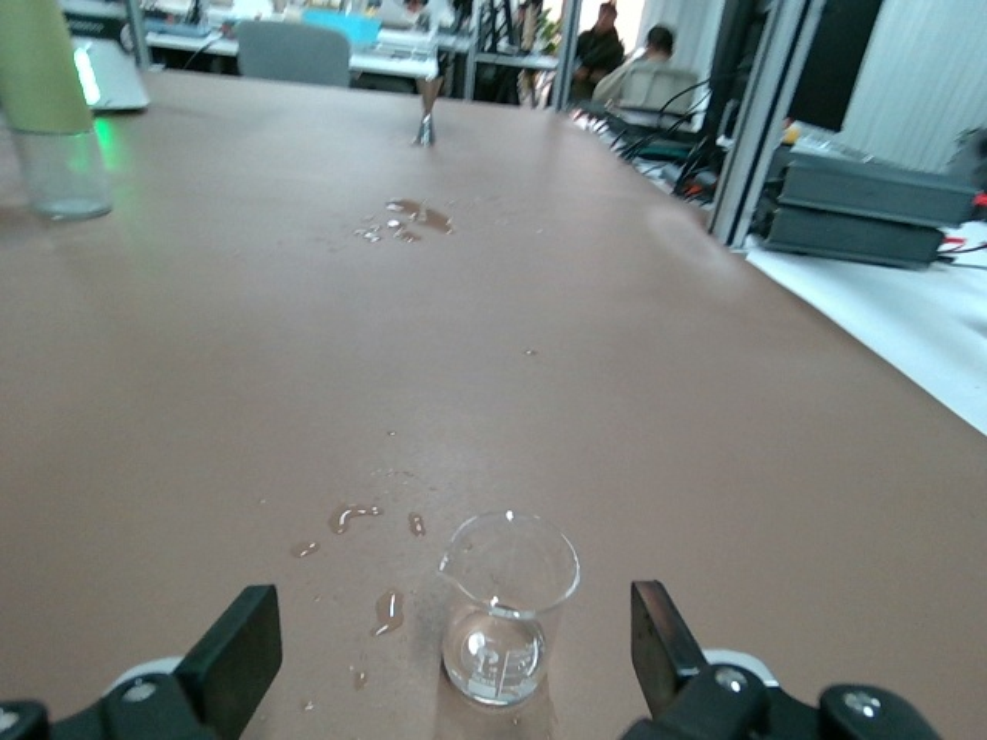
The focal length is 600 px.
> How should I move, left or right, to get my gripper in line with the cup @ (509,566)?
right
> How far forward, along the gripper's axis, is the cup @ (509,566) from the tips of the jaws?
~0.126 m
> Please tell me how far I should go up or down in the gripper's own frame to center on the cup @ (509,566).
down 0.051 m
